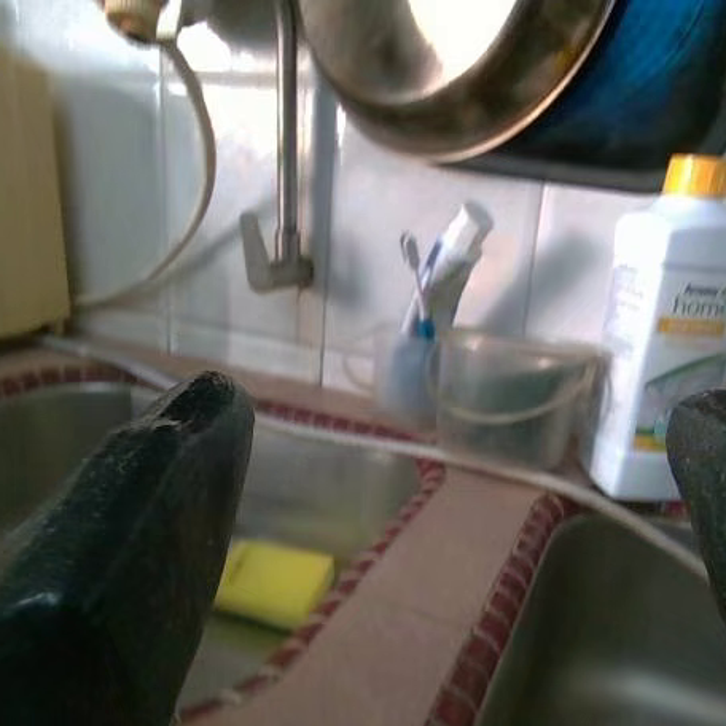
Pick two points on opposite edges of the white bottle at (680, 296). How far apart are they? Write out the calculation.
True span ≈ 22.7 cm
Edge pixels: (656, 500), (697, 157)
Span in the image = √((697 − 656)² + (500 − 157)²) = 345 px
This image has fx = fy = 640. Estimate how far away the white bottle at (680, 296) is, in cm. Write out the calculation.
Depth = focal length × true span / span in the image = 640 × 22.7 / 345 = 42.1 cm
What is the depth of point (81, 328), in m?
0.73
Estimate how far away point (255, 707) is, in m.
0.25
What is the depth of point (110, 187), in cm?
67.1
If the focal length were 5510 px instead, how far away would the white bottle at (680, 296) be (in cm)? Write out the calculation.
Depth = focal length × true span / span in the image = 5510 × 22.7 / 345 = 362.5 cm
